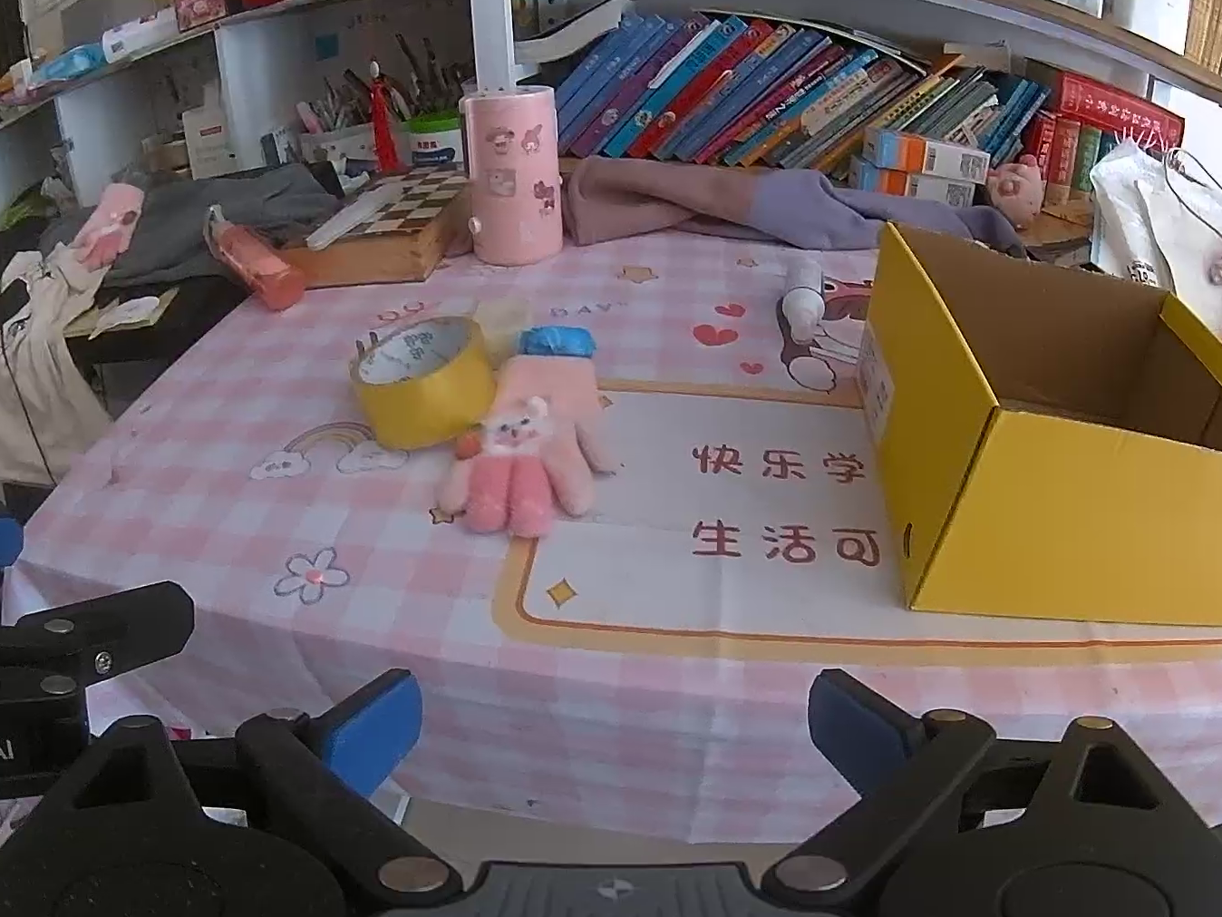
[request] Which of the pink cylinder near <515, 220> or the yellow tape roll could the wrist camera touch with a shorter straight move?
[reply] The yellow tape roll
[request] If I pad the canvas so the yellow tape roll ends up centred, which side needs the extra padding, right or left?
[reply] Left
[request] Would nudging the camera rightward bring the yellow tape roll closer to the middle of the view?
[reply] No
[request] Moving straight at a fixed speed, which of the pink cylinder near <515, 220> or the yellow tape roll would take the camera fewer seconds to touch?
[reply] The yellow tape roll
